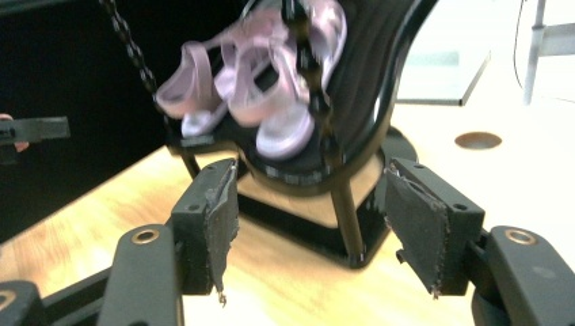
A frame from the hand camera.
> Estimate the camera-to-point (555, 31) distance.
124 cm
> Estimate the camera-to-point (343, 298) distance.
24 cm
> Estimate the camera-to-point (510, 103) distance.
149 cm
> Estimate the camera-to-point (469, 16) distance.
146 cm
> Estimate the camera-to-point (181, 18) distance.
128 cm
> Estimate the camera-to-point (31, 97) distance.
94 cm
